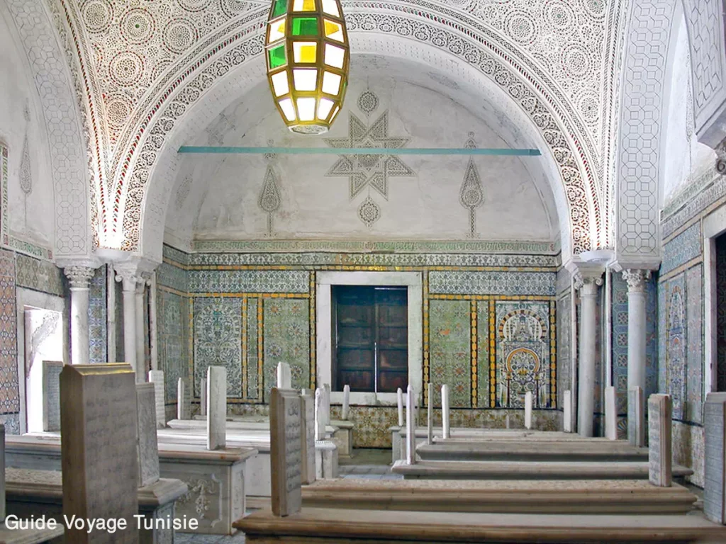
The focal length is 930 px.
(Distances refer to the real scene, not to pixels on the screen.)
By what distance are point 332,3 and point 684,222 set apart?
3.99m

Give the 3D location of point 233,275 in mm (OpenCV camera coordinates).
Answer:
(-1622, 40, 11617)

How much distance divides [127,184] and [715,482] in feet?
23.0

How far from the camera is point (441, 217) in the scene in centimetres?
1149

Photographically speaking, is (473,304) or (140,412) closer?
(140,412)

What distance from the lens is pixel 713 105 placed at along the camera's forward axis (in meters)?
4.29

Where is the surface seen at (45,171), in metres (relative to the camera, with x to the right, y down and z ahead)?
(-3.07, -0.97, 8.95)

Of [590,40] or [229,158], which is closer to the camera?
[590,40]

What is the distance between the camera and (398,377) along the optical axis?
11.6m

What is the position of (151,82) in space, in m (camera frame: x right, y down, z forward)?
(-2.11, -1.89, 9.23)

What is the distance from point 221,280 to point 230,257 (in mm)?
313

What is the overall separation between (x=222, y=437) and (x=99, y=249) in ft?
11.7

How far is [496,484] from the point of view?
491 cm

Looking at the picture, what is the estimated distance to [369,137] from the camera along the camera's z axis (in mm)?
11500

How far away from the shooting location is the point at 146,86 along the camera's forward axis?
9.23 m

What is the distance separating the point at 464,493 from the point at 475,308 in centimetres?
674

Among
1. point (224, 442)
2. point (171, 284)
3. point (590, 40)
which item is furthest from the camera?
point (171, 284)

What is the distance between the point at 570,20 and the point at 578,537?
590 centimetres

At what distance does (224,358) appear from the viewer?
11492mm

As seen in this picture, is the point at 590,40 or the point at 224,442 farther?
the point at 590,40

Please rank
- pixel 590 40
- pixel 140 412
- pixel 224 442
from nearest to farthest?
1. pixel 140 412
2. pixel 224 442
3. pixel 590 40

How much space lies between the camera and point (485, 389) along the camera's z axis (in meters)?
11.2

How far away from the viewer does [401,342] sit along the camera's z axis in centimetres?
1162
